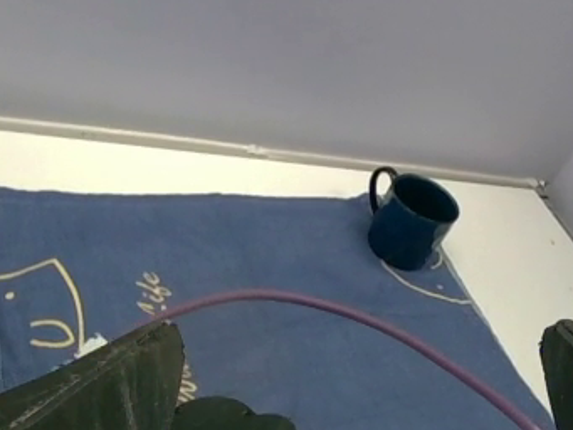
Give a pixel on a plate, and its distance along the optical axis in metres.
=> can't see any plate
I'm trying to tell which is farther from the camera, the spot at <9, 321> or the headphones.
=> not in view
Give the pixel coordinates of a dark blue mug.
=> <409, 220>
